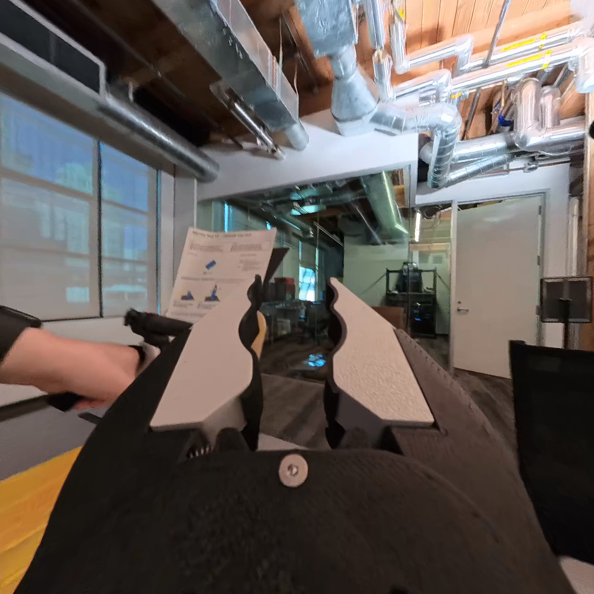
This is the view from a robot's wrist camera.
1. the camera and the spot at (x=115, y=161) more than 20 ft apart?
(A) Yes
(B) No
B
2. Range to the spot at (x=111, y=74)?
(A) 4.4 ft
(B) 8.3 ft
(C) 2.3 ft
B
3. Is the spot at (x=330, y=527) out past 0.2 ft from the camera?
(A) Yes
(B) No
B
4. Work out how far the spot at (x=397, y=311) is from the camera's viewpoint.
(A) 31.5 ft
(B) 16.4 ft
(C) 8.5 ft
C
5. Please report the distance between the lens and the spot at (x=55, y=269).
(A) 8.4 ft
(B) 32.3 ft
(C) 16.4 ft
A
6. Please tell me the depth of the spot at (x=6, y=342) as seen from the camera.
(A) 1.1 ft
(B) 0.7 ft
B
